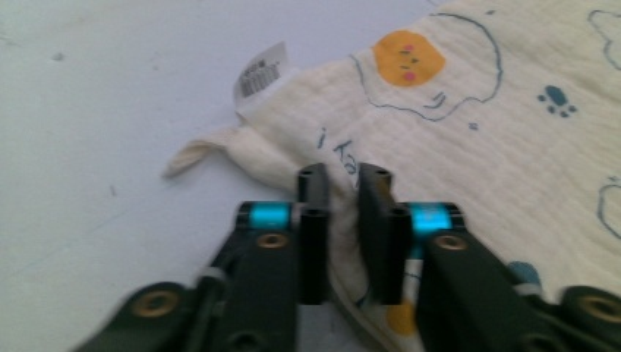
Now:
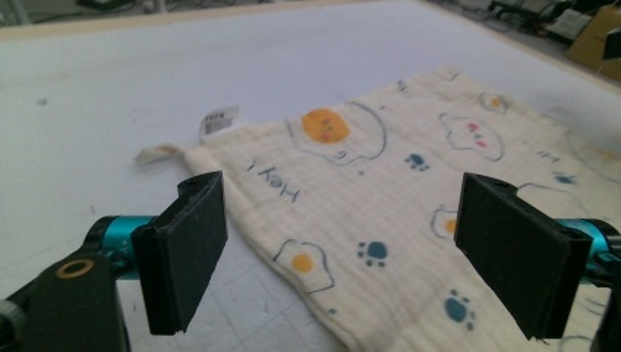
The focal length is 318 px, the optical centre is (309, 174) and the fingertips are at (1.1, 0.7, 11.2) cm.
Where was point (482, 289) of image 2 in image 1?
out of view
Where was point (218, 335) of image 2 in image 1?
out of view
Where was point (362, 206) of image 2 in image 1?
[482, 189]
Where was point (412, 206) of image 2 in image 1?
[562, 182]
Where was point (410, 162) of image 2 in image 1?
[547, 100]
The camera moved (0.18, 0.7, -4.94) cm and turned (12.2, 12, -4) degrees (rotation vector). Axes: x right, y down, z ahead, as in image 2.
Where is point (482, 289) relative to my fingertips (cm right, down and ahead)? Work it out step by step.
Match in image 1: out of view, so can't triangulate
Depth by eye ≈ 15.5 cm
Right of the camera = (x - centre x) · depth / focal length = (482 - 309) · 15.5 / 318 = 8.4 cm
Down from the camera = (y - centre y) · depth / focal length = (289 - 174) · 15.5 / 318 = 5.6 cm
Offset = (right, down, depth) - fingertips = (8.4, 5.6, 15.5) - (1.1, 0.7, 11.2) = (7.3, 4.9, 4.3) cm
Between the fingers? no
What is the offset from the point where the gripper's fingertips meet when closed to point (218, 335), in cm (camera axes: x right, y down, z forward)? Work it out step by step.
Match in image 1: out of view, so can't triangulate
Depth by eye ≈ 12.1 cm
Right of the camera = (x - centre x) · depth / focal length = (218 - 309) · 12.1 / 318 = -3.5 cm
Down from the camera = (y - centre y) · depth / focal length = (335 - 174) · 12.1 / 318 = 6.1 cm
Offset = (right, down, depth) - fingertips = (-3.5, 6.1, 12.1) - (1.1, 0.7, 11.2) = (-4.6, 5.4, 0.9) cm
Between the fingers? no
